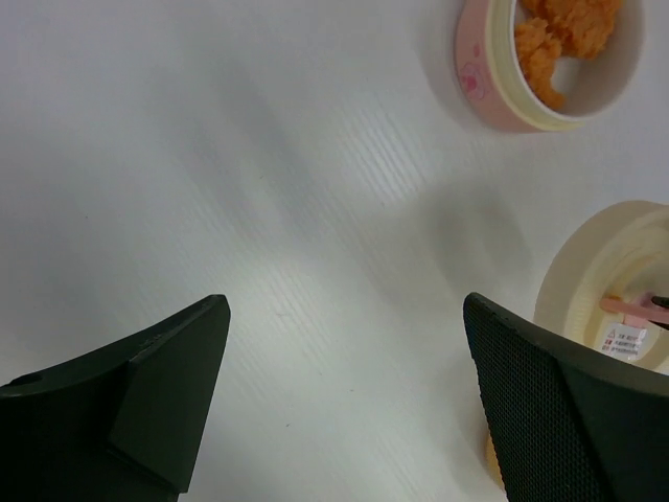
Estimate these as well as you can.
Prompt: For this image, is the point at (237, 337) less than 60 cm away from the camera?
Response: yes

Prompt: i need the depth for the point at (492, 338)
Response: 11.9 cm

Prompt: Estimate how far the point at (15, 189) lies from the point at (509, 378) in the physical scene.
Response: 25.5 cm

